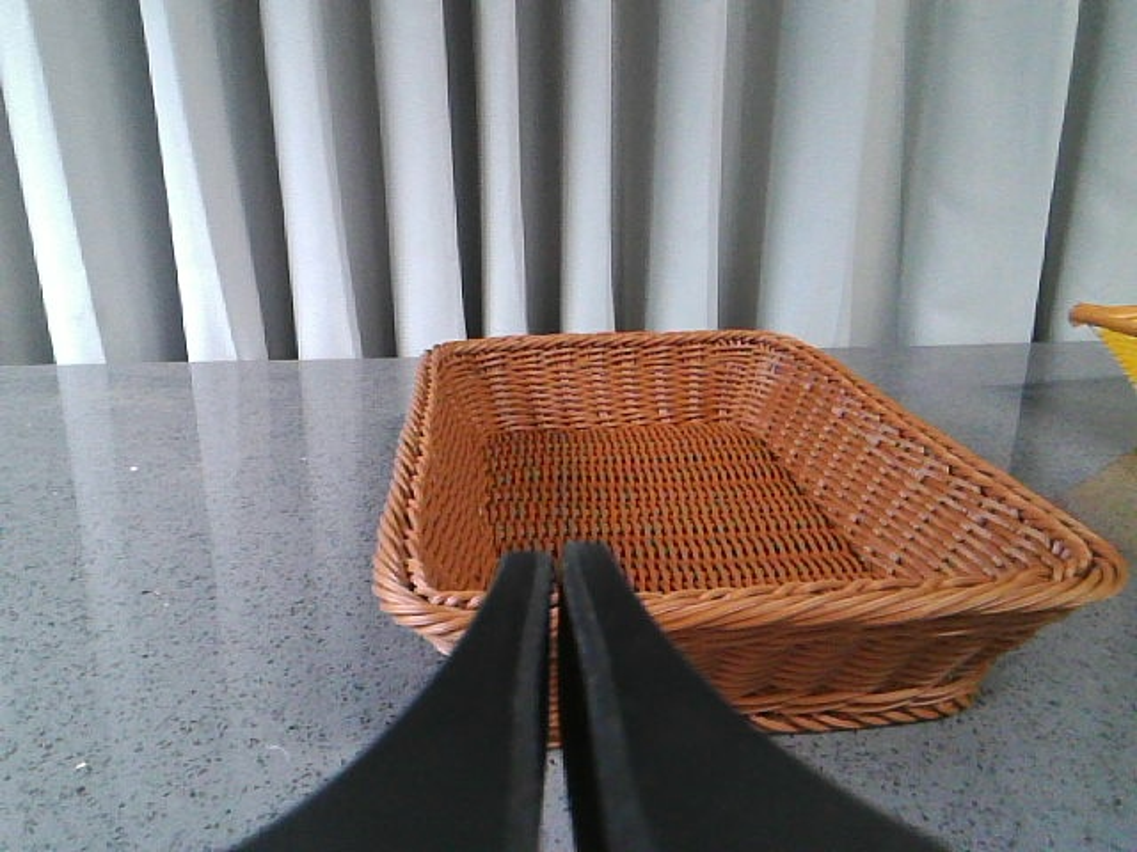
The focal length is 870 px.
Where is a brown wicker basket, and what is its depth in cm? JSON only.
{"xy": [835, 560], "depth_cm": 39.6}
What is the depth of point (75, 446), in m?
0.560
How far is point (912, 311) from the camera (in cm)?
77.1
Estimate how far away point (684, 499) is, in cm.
45.6
